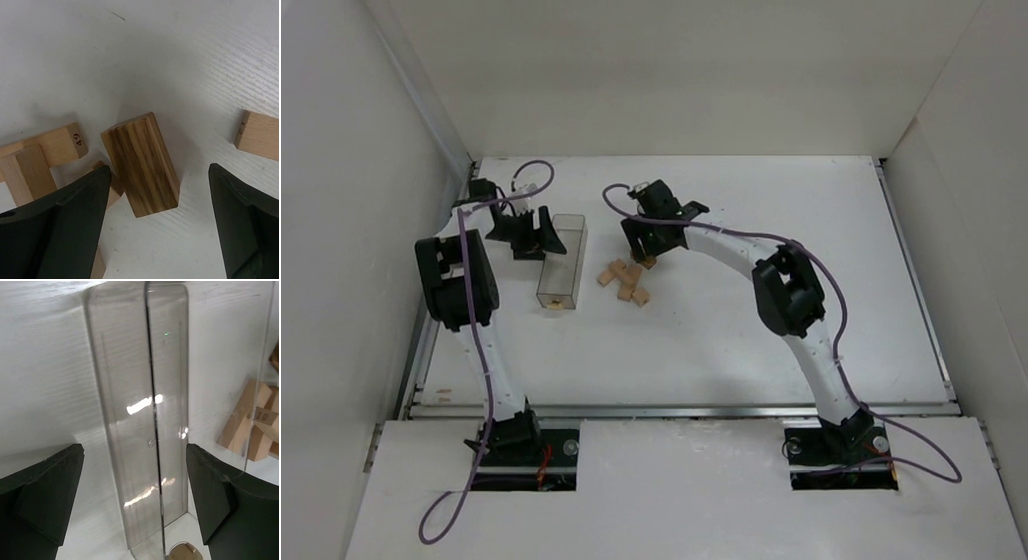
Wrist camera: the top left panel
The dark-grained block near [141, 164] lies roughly 1.4cm from the fingertips.
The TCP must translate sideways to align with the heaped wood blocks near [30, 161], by 8.3cm to the left.
